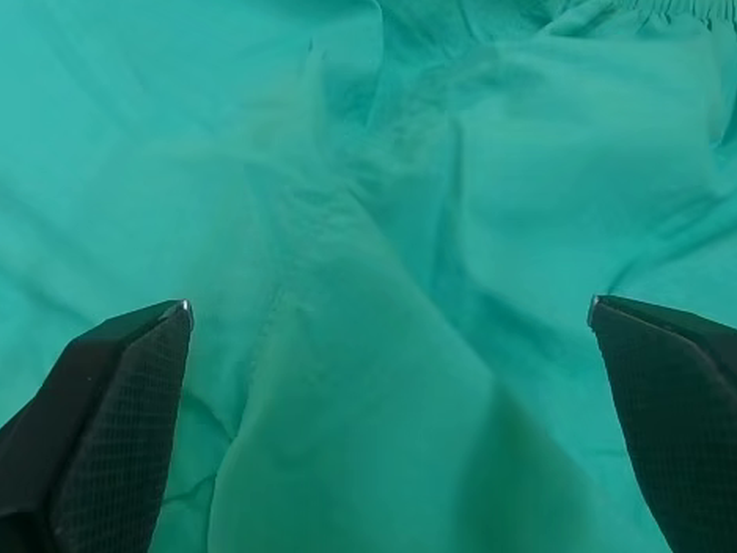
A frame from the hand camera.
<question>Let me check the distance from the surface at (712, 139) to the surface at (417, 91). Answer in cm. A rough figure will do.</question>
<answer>around 8cm</answer>
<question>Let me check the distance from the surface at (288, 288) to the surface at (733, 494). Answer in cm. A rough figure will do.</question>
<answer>around 8cm</answer>
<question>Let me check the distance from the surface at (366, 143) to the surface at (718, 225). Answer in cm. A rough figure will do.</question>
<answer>around 10cm</answer>
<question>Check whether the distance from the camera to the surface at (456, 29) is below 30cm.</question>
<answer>yes</answer>
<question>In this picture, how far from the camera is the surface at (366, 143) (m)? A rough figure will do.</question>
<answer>around 0.16m</answer>
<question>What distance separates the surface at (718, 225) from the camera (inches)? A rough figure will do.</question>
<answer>around 7in</answer>
